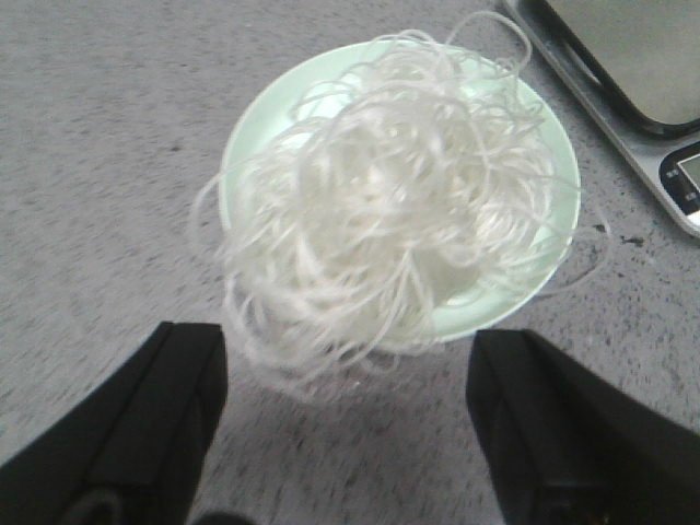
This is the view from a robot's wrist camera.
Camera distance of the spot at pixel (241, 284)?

Along the camera's viewing axis, the spot at pixel (241, 284) is 27.2 centimeters out.

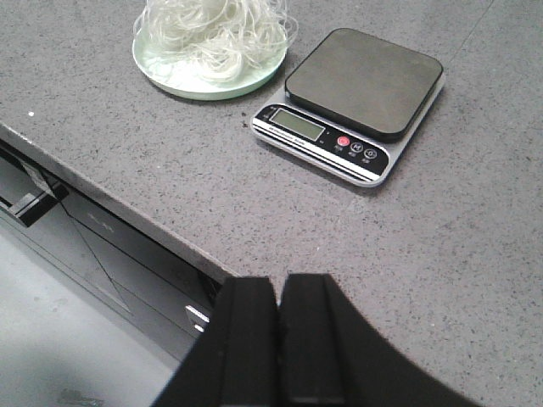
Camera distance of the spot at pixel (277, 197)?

Along the camera's viewing axis, the spot at pixel (277, 197) is 39.5 centimeters out.

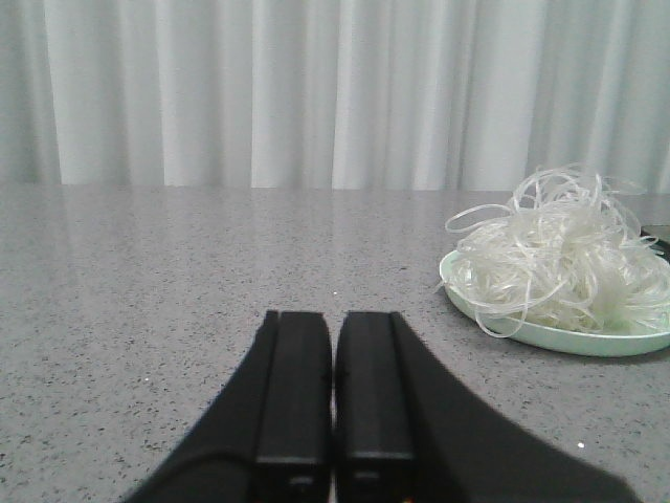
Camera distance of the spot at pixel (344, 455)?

Along the camera's viewing axis, the spot at pixel (344, 455) is 7.5 centimeters out.

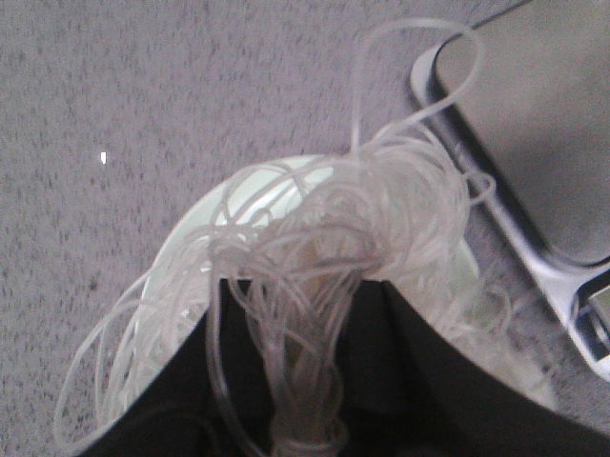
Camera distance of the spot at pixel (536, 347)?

Along the camera's viewing axis, the spot at pixel (536, 347) is 24.3 centimeters out.

